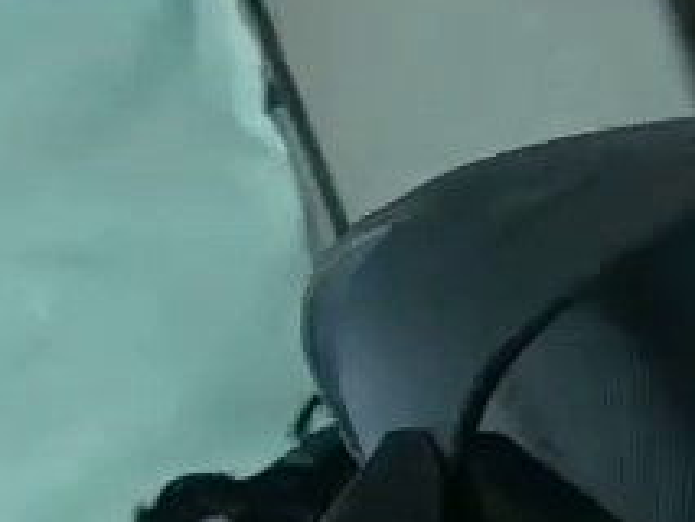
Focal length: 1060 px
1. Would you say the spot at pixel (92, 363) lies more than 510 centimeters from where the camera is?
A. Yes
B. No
B
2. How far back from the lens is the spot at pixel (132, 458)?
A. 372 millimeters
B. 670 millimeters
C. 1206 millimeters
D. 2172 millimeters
D
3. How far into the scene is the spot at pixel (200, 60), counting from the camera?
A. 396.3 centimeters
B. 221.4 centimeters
B
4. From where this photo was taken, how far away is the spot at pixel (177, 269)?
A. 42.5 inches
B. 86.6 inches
B
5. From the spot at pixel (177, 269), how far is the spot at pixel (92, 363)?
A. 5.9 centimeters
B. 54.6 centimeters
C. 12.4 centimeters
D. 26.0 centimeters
D
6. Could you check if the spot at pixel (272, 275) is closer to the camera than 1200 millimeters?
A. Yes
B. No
B
